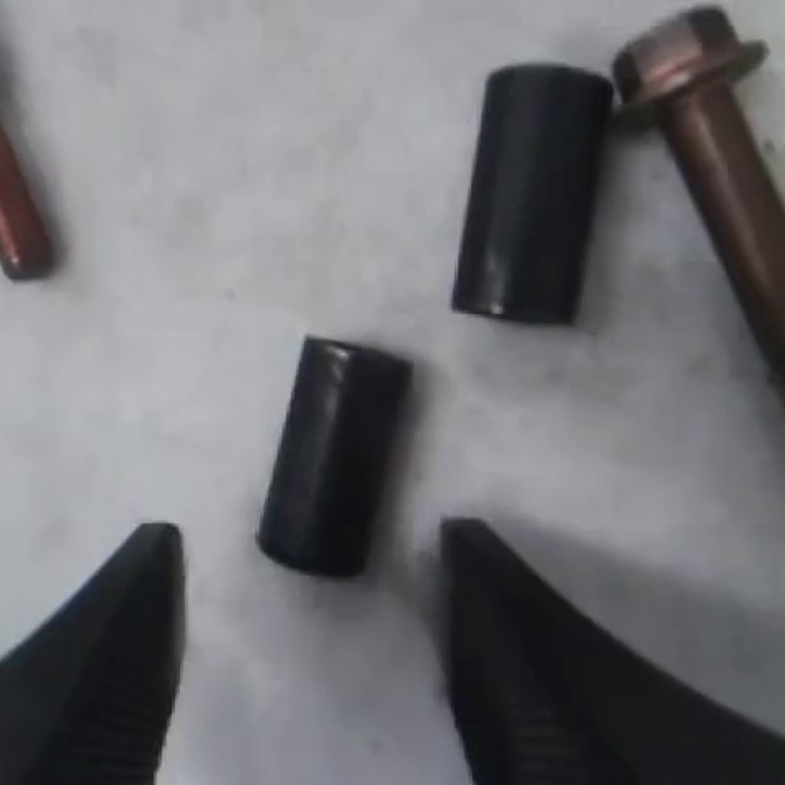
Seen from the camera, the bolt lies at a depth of 10.6cm.
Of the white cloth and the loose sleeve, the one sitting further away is the white cloth.
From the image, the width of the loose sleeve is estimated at 1.7cm.
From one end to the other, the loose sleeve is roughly 3.4cm.
